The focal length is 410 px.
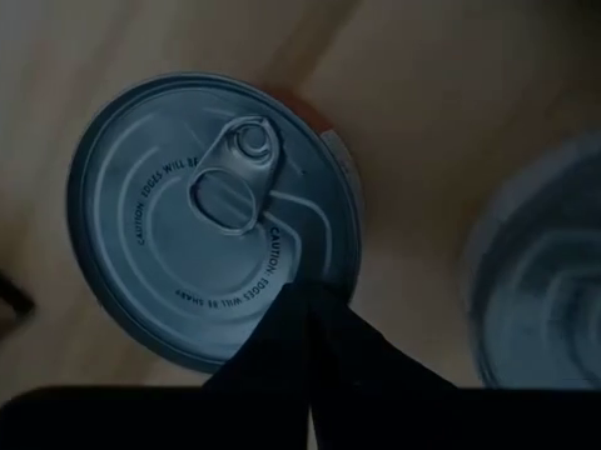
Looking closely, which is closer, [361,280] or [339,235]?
[339,235]

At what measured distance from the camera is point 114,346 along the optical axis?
163mm

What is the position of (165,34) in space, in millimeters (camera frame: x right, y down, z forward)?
(-40, -57, 117)

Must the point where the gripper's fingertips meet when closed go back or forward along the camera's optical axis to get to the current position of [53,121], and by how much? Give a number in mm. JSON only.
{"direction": "forward", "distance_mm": 25}

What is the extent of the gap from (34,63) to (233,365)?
0.425 ft

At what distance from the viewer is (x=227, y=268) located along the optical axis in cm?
10.5

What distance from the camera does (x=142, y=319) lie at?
0.113 metres

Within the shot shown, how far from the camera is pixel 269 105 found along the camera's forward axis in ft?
0.316

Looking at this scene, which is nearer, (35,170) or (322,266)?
(322,266)

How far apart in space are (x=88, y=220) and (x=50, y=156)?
0.165 ft

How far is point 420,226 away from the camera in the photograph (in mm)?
121

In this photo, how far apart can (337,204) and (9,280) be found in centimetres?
15.1

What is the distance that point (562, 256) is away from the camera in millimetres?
115

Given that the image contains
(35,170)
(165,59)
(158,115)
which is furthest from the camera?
(35,170)

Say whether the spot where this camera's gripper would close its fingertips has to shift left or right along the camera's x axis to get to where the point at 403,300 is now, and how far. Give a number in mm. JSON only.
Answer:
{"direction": "right", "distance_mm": 31}

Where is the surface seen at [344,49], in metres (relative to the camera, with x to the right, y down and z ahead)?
(0.012, -0.047, 0.109)

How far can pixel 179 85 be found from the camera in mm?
97

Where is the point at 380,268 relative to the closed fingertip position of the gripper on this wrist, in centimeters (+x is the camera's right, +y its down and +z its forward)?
(2.4, -0.6, 1.8)

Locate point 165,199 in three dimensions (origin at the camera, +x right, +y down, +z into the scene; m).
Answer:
(-0.035, -0.007, 0.104)

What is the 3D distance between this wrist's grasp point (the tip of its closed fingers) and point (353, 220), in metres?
0.024

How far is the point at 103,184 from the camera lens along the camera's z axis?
105 millimetres

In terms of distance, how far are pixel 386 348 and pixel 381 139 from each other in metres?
0.065

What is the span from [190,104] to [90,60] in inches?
2.14

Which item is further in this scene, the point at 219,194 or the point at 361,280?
the point at 361,280

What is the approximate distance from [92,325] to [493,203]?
155mm

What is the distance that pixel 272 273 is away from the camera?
10.4 centimetres

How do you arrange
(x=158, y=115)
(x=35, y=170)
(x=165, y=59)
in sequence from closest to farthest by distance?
(x=158, y=115) → (x=165, y=59) → (x=35, y=170)
